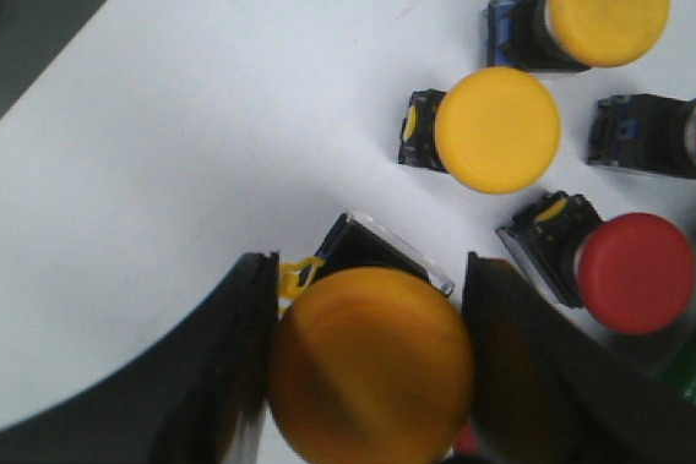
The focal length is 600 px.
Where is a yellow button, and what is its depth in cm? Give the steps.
Position in the image: (499, 119)
Edges: (497, 67), (497, 192)
Size in pixels = 192 - 67 = 125 px
Physical size ~ 3.8 cm
Distance from the camera = focal length * physical size / size in pixels = 600 * 3.8 / 125 = 18.2 cm
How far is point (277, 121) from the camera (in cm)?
24.6
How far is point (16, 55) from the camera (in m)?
0.933
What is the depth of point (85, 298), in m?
0.235
